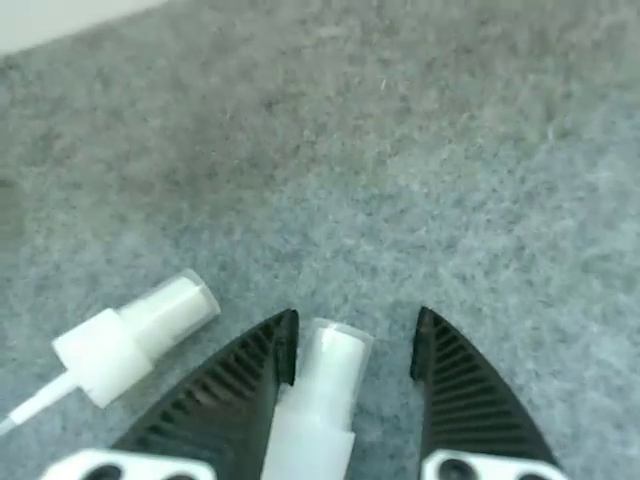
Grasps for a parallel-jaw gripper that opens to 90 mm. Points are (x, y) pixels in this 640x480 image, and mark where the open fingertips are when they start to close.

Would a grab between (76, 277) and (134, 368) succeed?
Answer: No

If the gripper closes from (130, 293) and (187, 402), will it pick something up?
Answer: Yes

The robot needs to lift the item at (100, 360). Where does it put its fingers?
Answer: [[115, 306], [182, 410]]

